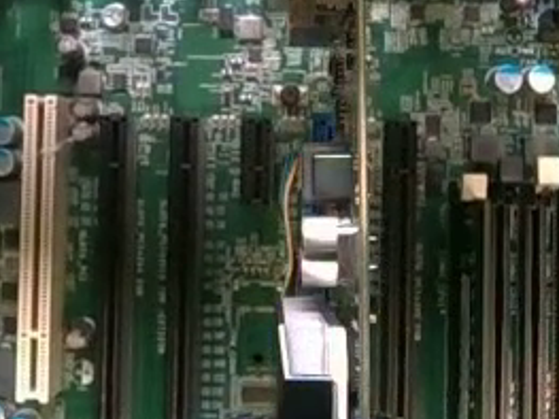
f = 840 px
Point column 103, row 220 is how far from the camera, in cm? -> 24.5 centimetres or so.
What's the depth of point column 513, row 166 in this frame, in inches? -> Somewhere near 8.9 inches.
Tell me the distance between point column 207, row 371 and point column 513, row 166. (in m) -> About 0.105 metres.
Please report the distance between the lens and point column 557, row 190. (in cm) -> Roughly 23.4 centimetres.
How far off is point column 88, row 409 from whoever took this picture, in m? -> The camera is 0.249 metres from point column 88, row 409.
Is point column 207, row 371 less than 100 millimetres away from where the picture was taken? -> no
